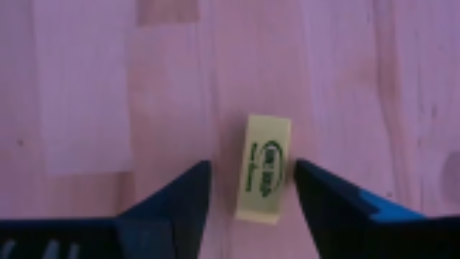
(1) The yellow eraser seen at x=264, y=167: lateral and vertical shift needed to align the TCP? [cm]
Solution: 0.2cm right and 0.6cm up
